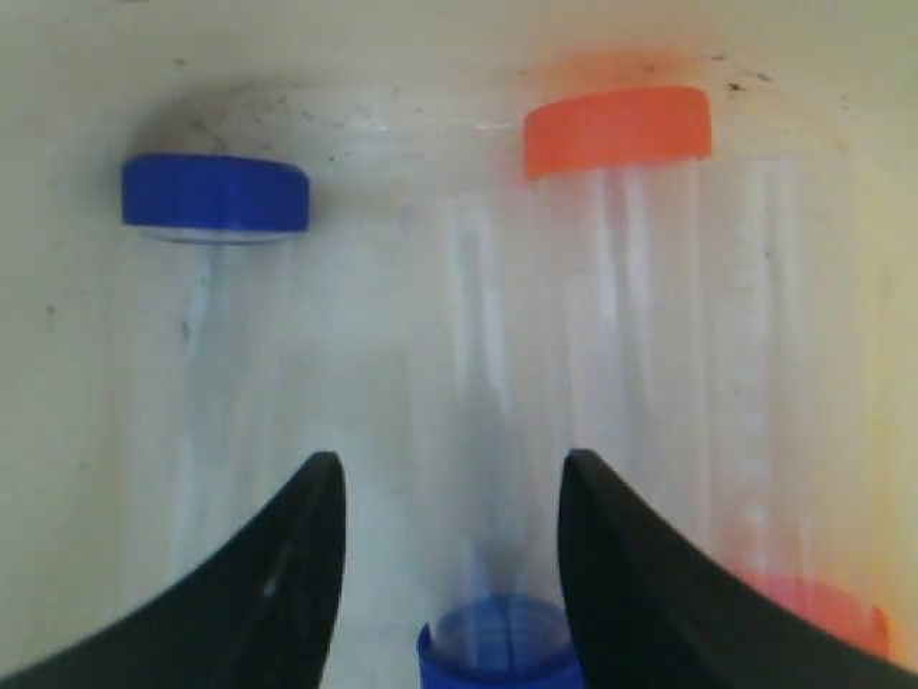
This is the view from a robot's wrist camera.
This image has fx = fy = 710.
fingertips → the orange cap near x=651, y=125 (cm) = 7.7
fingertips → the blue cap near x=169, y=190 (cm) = 7.2
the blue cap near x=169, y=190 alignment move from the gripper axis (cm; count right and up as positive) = -4.9, 4.9
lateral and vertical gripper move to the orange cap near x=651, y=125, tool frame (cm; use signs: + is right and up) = 3.7, 5.9
